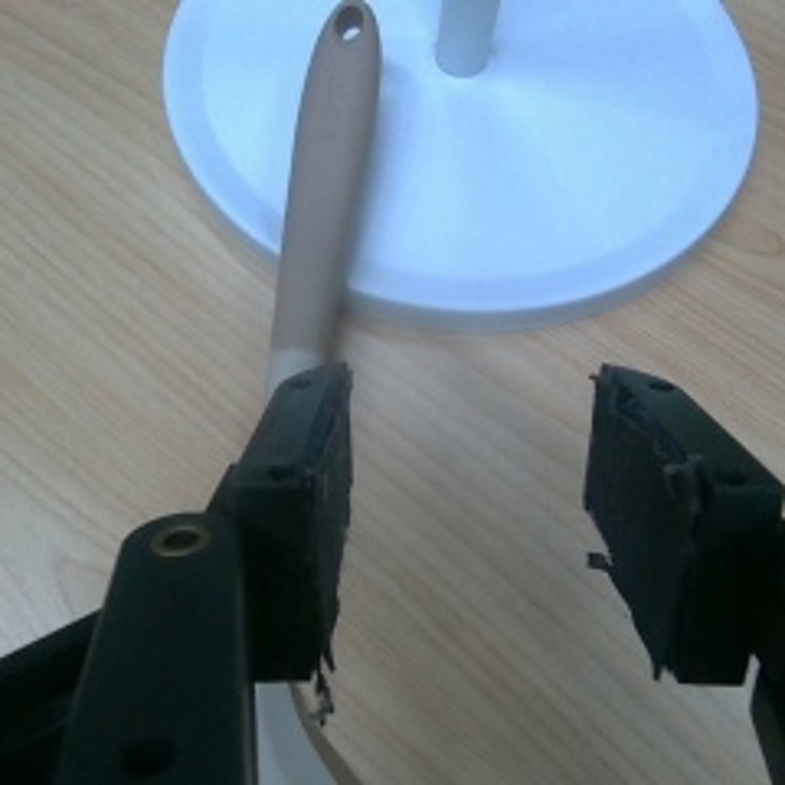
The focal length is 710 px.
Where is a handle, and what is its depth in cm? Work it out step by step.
Pixel: (322, 197)
Edges: (287, 188), (365, 199)
Size in pixels = √((365 - 287)² + (199 - 188)²) = 79 px
Real size ≈ 2.3 cm
Distance from the camera = focal length × real size / size in pixels = 710 × 2.3 / 79 = 20.7 cm
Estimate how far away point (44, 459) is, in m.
0.200
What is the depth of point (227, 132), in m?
0.238
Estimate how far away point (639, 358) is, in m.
0.221
